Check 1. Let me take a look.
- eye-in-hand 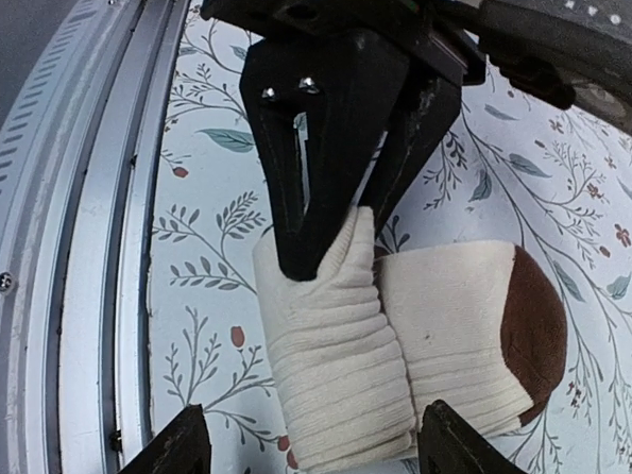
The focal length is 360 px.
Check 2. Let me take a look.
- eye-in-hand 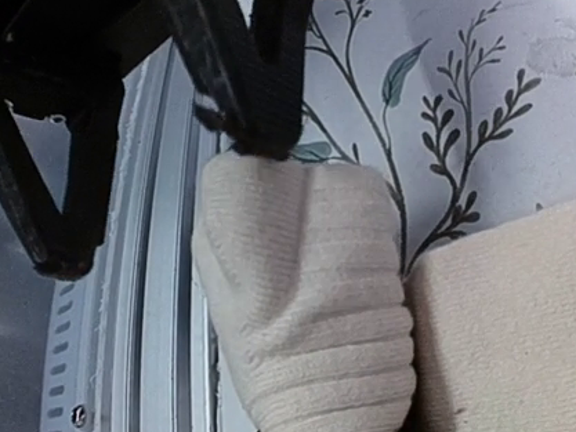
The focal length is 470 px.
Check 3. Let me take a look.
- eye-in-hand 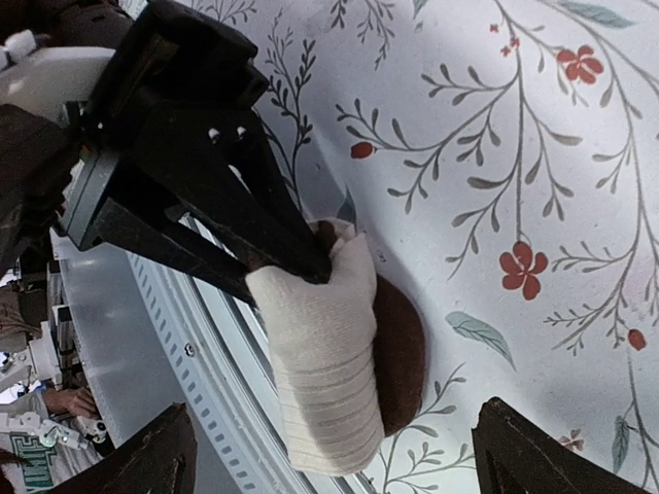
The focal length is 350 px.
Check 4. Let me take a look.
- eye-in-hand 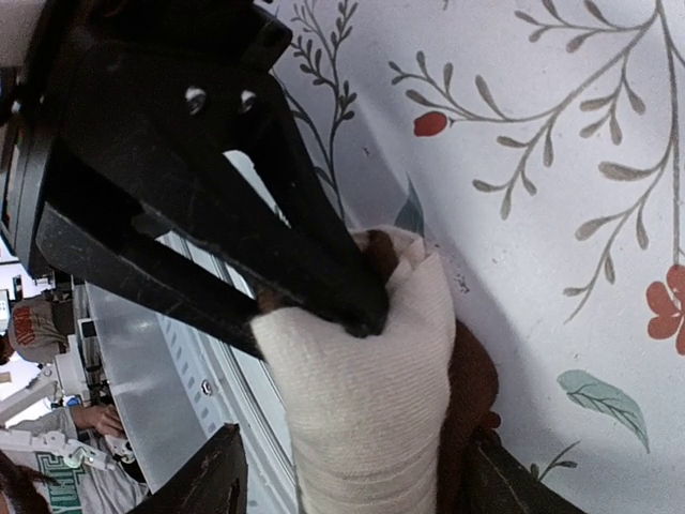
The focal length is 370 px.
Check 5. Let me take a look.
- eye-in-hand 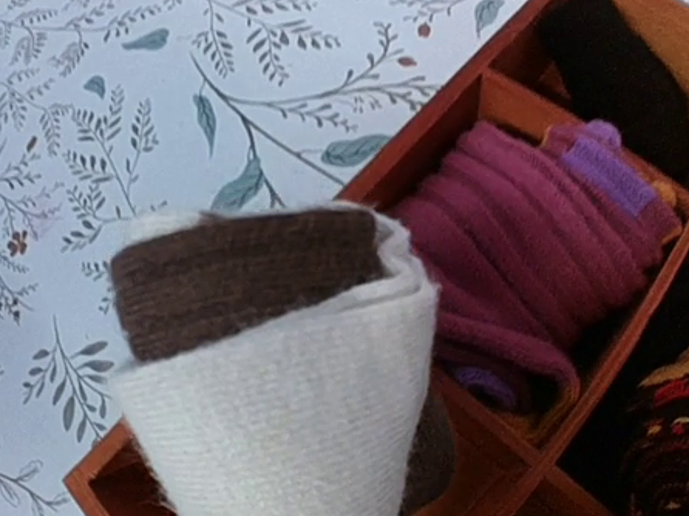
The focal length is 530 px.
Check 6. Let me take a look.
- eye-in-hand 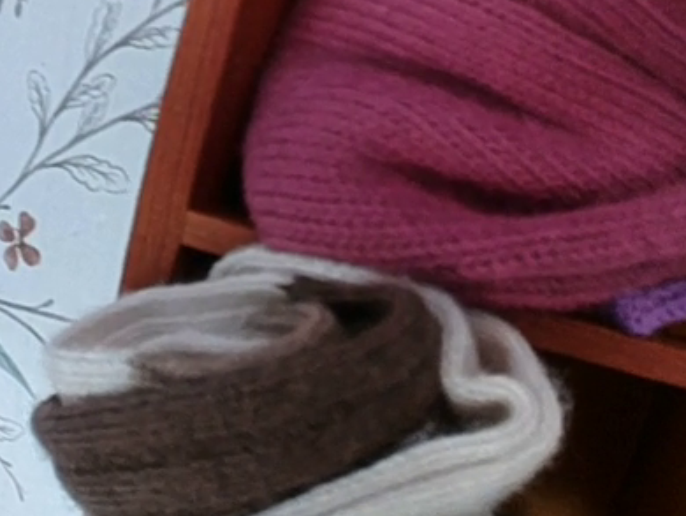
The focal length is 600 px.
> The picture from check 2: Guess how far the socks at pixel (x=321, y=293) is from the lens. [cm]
It's 8.1 cm away.
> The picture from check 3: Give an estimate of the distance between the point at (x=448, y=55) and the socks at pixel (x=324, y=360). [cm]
roughly 11.8 cm
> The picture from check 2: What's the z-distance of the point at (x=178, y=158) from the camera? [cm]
Depth: 21.3 cm.
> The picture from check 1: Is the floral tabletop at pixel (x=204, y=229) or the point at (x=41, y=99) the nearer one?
The floral tabletop at pixel (x=204, y=229) is the nearer one.
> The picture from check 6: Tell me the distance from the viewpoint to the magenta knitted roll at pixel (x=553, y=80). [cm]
It's roughly 5.7 cm from the lens.
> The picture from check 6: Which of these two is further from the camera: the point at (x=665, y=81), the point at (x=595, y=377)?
It would be the point at (x=595, y=377).
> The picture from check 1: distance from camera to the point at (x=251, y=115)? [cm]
Somewhere near 12.9 cm.
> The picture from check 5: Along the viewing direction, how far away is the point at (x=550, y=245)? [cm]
It's 13.0 cm away.
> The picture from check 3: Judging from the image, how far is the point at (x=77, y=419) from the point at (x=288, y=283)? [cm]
Close to 93.4 cm.
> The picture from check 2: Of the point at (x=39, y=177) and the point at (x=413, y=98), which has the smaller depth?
The point at (x=39, y=177) is the nearer one.
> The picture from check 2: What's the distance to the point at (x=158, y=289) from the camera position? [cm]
Roughly 18.3 cm from the viewpoint.
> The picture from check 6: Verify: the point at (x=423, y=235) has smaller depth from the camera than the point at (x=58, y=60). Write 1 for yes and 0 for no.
1
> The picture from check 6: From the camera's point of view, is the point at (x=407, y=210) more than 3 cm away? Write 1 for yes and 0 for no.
1
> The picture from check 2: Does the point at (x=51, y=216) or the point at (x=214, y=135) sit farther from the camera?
The farther one is the point at (x=214, y=135).
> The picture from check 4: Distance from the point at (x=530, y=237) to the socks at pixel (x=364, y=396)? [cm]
Approximately 5.2 cm.
